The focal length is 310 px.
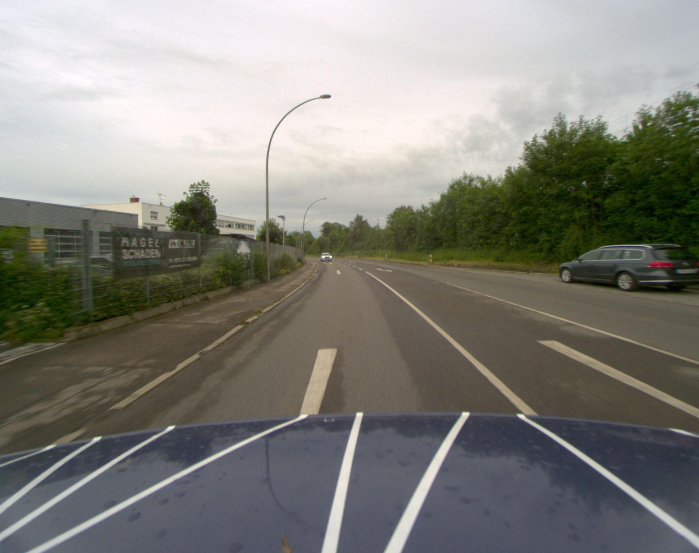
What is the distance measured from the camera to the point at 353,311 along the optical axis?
8921 mm

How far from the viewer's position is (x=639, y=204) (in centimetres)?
1565

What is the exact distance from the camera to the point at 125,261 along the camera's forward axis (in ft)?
22.2

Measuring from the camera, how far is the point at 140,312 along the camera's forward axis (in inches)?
284

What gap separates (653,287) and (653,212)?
8913mm

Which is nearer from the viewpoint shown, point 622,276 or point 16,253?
point 16,253

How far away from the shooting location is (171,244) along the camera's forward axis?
8384 mm

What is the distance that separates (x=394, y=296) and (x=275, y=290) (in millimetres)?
5643

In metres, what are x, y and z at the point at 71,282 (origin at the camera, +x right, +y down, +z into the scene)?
(-4.99, 0.08, 5.87)

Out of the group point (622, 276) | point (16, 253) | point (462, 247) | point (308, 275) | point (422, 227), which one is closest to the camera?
point (16, 253)

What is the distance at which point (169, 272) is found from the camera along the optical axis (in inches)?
330

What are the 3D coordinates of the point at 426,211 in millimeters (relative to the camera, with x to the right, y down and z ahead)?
(9876, -8310, 39081)

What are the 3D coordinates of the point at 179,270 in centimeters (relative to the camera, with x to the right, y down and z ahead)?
(-466, -18, 884)

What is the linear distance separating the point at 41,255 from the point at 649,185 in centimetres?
2198

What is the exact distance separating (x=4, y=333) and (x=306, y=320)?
5436 mm

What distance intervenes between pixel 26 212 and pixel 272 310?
105 ft

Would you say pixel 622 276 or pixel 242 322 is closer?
pixel 242 322

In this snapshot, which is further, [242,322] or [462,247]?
[462,247]

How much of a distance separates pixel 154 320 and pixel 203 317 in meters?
1.10

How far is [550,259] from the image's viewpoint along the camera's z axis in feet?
66.0

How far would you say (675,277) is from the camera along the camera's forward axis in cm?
870

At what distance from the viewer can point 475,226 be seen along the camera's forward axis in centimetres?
2898

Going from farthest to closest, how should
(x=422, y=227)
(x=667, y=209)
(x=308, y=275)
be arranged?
1. (x=422, y=227)
2. (x=308, y=275)
3. (x=667, y=209)
